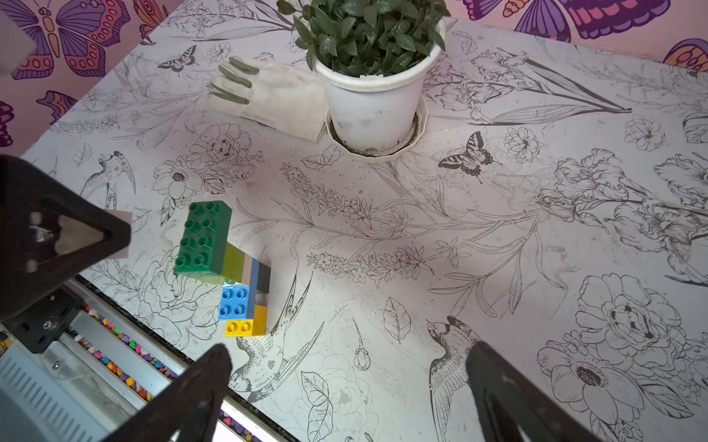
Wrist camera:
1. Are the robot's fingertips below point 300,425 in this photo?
No.
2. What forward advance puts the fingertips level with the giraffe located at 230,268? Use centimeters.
Something like 13.4 cm.
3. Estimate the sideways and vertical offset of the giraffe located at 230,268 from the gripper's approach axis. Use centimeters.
The gripper should go 11.7 cm to the left and 6.4 cm down.
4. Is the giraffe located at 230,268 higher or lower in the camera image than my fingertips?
In the camera image, the giraffe located at 230,268 appears higher than the fingertips.
